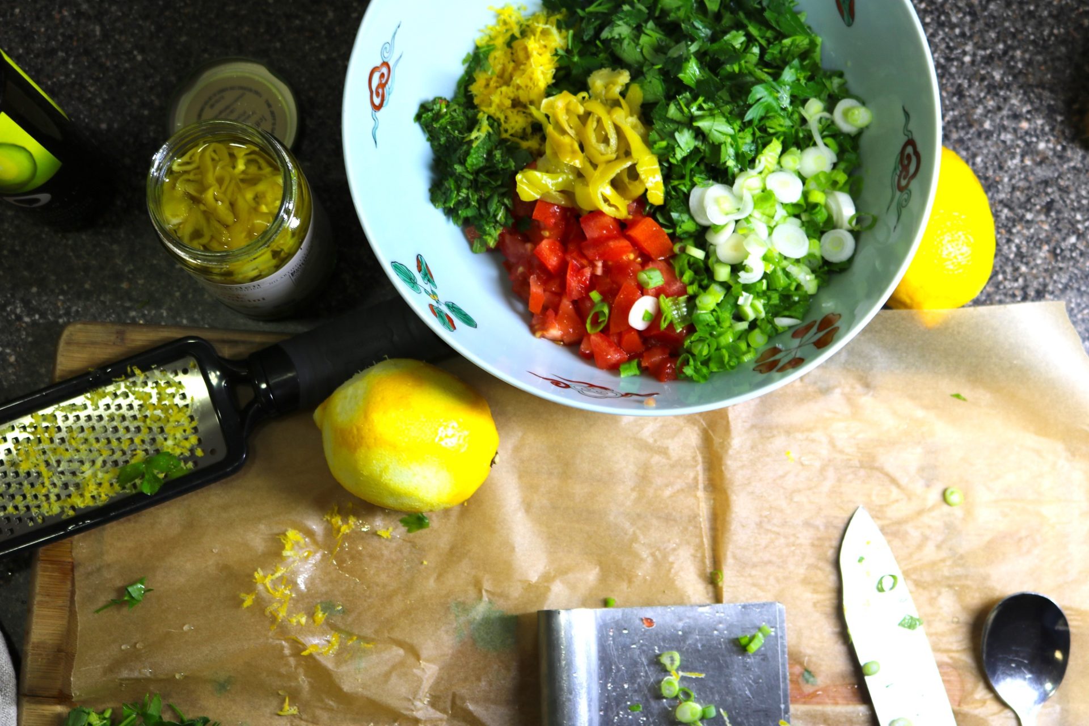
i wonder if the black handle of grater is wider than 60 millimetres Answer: No.
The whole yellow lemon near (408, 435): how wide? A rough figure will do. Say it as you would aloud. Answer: Sixty-four millimetres.
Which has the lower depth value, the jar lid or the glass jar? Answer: The glass jar.
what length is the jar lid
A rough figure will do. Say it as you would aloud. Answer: Sixty-two millimetres.
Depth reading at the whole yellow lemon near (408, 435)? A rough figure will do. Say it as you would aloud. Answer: Four hundred thirty millimetres.
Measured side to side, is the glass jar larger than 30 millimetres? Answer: Yes.
